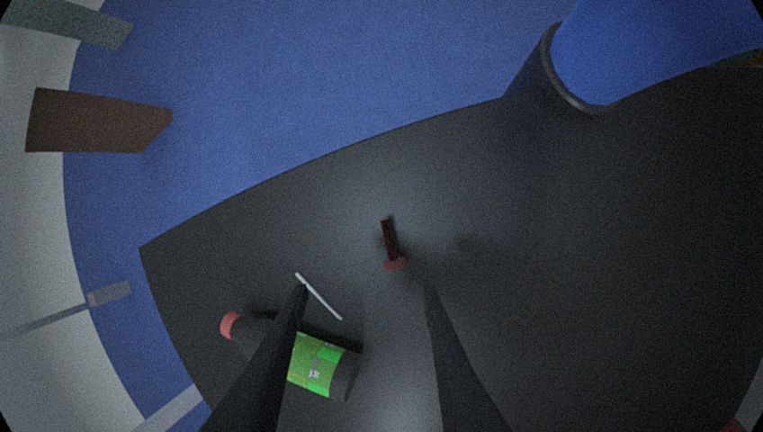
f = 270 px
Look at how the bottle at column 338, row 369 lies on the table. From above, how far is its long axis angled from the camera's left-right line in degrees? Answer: 12
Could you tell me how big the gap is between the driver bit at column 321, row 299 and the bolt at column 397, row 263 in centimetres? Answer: 7
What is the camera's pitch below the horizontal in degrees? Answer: 76
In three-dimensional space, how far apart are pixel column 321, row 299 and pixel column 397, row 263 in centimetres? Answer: 9
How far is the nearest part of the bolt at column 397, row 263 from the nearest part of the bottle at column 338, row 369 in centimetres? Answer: 9
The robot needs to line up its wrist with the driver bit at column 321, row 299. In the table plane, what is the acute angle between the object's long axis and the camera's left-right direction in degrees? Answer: 43
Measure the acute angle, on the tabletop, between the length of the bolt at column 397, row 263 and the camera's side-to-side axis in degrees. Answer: 77
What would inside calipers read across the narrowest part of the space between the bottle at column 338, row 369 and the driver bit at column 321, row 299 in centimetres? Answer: 3
